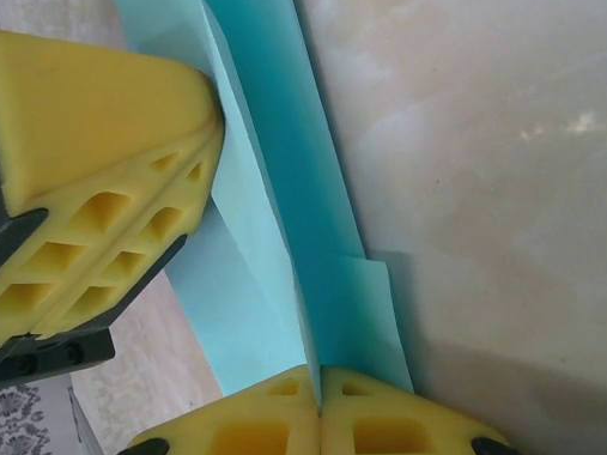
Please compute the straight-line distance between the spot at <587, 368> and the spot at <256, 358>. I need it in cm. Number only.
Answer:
8.4
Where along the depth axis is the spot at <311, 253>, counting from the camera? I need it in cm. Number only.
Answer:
9.2
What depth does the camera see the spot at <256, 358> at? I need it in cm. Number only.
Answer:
12.3
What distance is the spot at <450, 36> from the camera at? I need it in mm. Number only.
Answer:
60
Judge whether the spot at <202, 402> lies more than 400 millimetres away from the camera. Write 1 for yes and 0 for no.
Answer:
0
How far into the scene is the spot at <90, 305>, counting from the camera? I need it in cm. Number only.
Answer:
11.0
